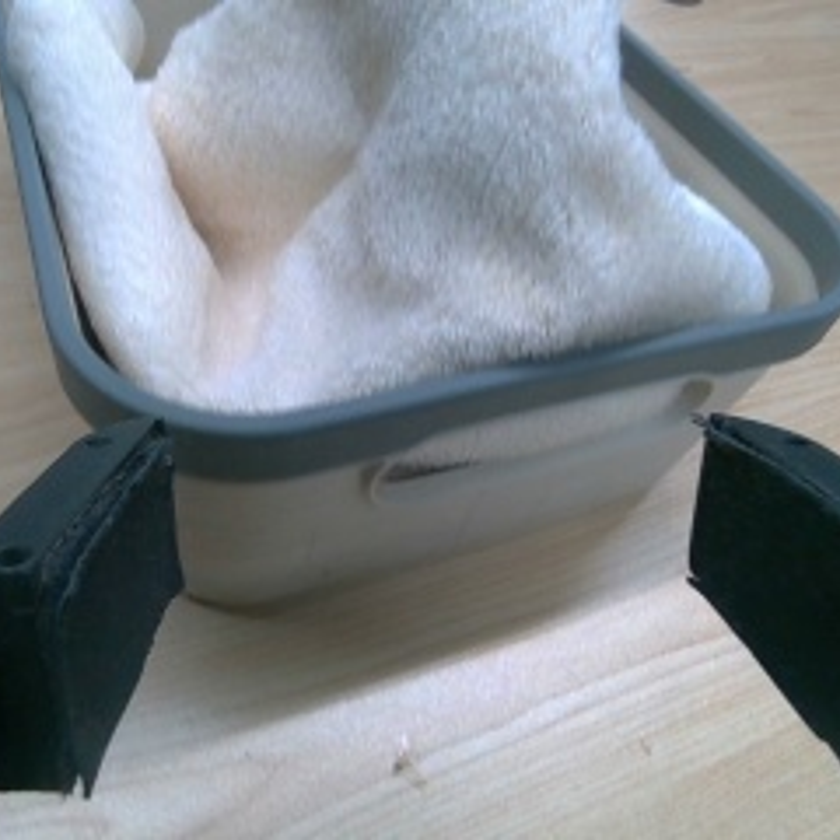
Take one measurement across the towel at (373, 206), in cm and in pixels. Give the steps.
True span ≈ 13.4 cm
Endpoints: (57, 206), (708, 206)
Span in the image = 708 - 57 = 651 px
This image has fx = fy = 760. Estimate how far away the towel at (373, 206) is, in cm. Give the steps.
Depth = focal length · true span / span in the image = 760 · 13.4 / 651 = 15.6 cm
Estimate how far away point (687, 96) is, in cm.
23.1
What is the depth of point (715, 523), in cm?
9.6
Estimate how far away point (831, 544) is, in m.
0.076
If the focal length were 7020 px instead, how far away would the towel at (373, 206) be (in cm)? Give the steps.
Depth = focal length · true span / span in the image = 7020 · 13.4 / 651 = 144.5 cm
